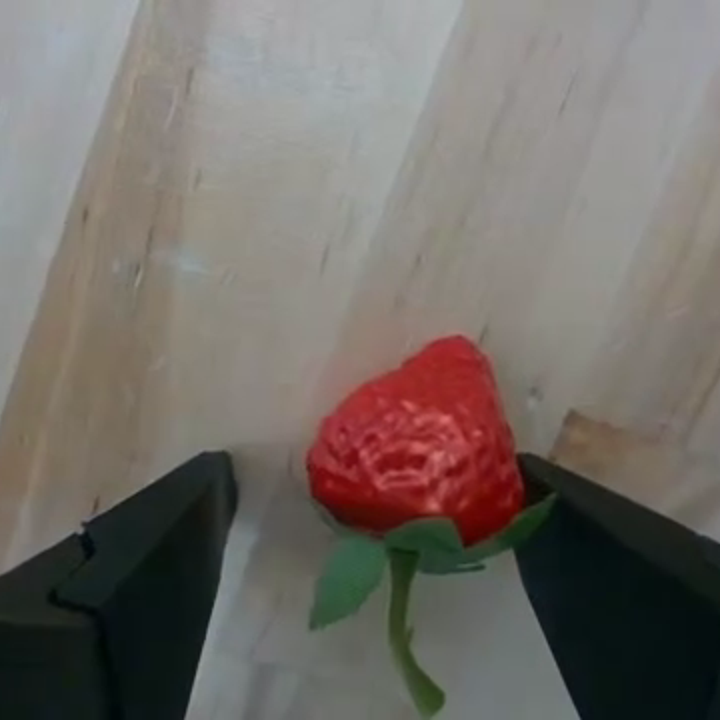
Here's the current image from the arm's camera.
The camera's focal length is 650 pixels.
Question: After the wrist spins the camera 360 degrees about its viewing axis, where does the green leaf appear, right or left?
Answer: right

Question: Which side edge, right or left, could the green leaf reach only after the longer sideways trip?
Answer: left

